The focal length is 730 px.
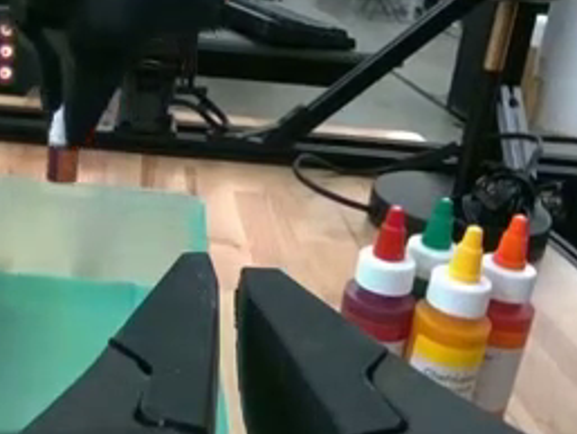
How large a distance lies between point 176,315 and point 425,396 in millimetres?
29

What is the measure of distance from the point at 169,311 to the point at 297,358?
0.017 metres

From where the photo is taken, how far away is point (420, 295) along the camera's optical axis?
40.1 centimetres

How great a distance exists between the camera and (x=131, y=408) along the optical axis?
62 millimetres

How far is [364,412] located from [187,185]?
79.1 cm

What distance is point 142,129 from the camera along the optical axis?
0.950 metres

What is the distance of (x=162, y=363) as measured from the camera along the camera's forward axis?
0.234 feet

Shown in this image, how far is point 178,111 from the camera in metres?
1.004

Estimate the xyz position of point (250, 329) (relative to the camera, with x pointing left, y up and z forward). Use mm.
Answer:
(5, -14, 93)

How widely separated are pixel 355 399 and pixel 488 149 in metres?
0.790

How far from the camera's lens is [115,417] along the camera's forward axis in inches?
2.39

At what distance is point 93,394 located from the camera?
0.207 feet

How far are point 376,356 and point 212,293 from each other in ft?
0.084

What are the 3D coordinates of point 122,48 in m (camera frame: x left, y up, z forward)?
(0.088, 0.089, 0.371)

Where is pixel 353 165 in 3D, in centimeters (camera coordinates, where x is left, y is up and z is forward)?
(-8.3, 7.1, 101.3)

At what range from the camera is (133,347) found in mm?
73

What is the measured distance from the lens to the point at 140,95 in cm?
93.7

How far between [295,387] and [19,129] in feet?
3.028
